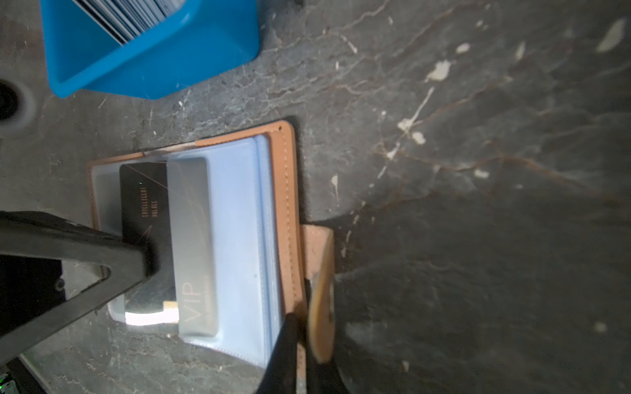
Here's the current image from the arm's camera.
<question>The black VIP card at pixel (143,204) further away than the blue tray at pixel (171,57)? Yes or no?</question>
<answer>yes</answer>
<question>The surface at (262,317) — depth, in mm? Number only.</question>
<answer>98</answer>
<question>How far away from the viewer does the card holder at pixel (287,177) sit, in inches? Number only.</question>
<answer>3.6</answer>
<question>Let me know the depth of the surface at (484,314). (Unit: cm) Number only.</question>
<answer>7.1</answer>
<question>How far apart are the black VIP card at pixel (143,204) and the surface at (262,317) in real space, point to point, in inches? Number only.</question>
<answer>3.5</answer>
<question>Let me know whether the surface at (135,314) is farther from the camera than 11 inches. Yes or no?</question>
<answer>no</answer>
